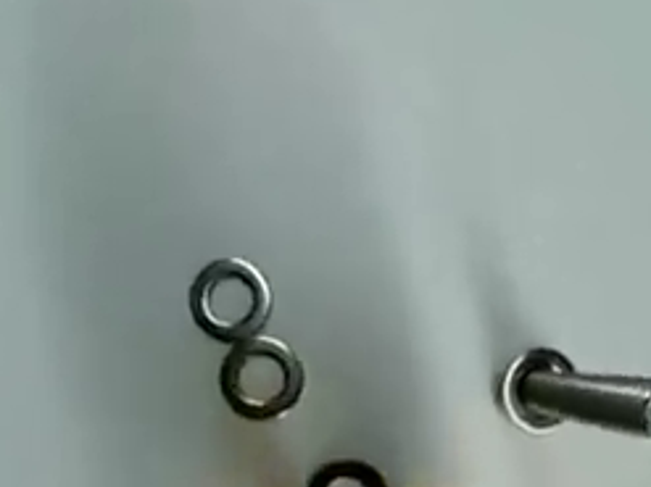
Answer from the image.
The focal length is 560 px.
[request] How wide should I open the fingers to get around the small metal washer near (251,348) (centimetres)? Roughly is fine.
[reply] 2
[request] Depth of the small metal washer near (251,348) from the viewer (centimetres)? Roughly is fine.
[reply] 13
